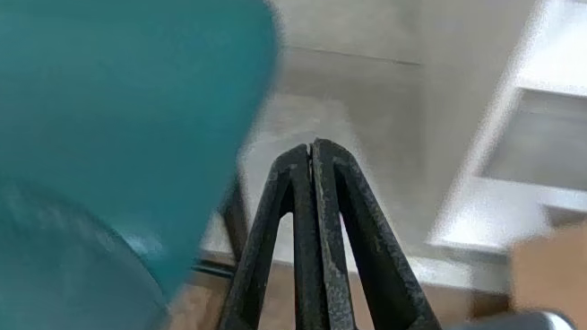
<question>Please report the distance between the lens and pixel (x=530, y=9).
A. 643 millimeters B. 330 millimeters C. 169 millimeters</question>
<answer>A.</answer>
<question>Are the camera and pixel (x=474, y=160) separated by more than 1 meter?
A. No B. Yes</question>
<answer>A.</answer>
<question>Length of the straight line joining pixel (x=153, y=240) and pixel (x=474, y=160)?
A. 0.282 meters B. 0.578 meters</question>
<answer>B.</answer>
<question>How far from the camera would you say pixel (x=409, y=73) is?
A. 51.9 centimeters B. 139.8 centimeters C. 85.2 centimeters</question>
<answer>B.</answer>
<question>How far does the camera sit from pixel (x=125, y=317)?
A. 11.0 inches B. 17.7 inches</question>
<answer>A.</answer>
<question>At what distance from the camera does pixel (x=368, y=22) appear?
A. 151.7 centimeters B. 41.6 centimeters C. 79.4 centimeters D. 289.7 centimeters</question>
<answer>A.</answer>
